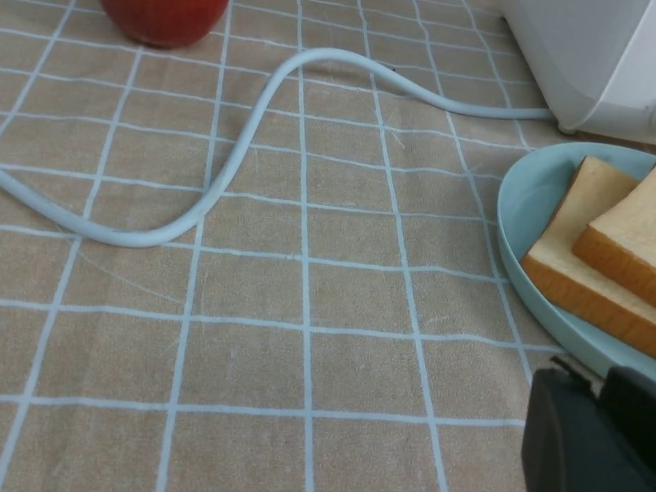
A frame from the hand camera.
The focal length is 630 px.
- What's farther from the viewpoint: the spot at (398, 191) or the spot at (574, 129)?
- the spot at (574, 129)
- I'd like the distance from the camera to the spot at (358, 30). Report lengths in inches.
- 17.7in
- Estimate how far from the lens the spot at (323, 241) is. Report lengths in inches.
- 11.5in
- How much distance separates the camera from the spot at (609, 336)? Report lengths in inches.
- 11.3in
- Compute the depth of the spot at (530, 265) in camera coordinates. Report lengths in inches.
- 11.4in
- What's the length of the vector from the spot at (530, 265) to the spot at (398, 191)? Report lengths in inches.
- 3.1in
